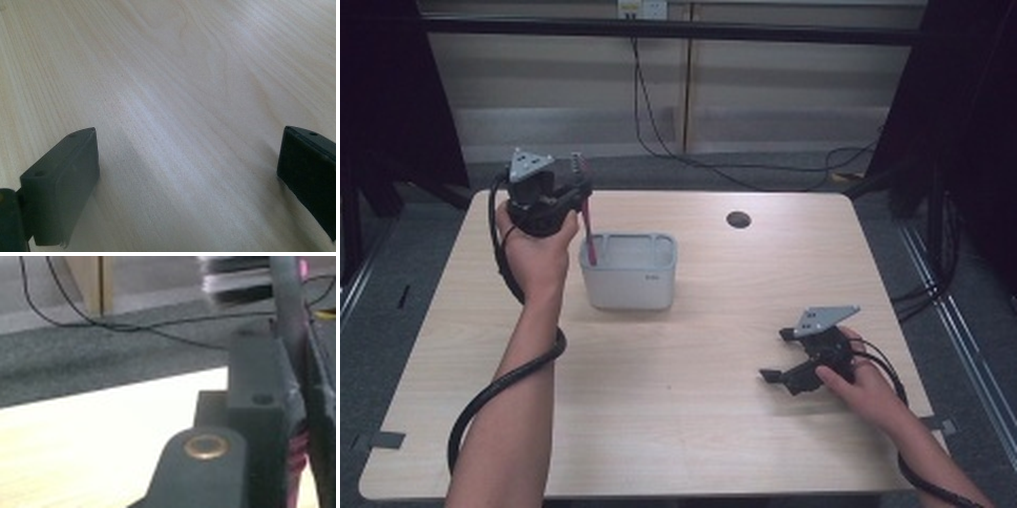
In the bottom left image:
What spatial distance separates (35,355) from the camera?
4.962 feet

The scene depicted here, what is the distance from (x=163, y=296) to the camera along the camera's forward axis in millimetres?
1748

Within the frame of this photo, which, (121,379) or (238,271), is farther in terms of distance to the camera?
(121,379)

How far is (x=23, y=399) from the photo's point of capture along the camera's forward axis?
1.39 meters

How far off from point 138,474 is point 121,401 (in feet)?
0.24

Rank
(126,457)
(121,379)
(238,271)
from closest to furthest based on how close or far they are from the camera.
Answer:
(238,271), (126,457), (121,379)

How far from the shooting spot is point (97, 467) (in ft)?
1.22

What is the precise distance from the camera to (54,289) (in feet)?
5.27

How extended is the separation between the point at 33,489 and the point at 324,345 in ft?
0.98

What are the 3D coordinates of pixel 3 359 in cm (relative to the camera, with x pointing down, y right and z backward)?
(-6.3, -43.1, -149.1)

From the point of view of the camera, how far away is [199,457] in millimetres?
71

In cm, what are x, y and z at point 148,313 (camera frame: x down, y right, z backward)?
(-21.6, -5.7, -167.9)

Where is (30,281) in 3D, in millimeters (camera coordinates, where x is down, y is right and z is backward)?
(-294, -392, -1588)

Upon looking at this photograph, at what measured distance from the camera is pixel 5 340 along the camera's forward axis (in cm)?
155.6

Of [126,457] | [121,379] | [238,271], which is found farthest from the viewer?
[121,379]

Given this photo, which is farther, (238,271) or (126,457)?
(126,457)

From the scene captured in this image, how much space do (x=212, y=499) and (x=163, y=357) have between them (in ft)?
4.82

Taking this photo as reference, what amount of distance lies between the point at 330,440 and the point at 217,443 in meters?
0.02

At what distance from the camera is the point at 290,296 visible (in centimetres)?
9.2

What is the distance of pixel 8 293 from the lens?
163.8 centimetres
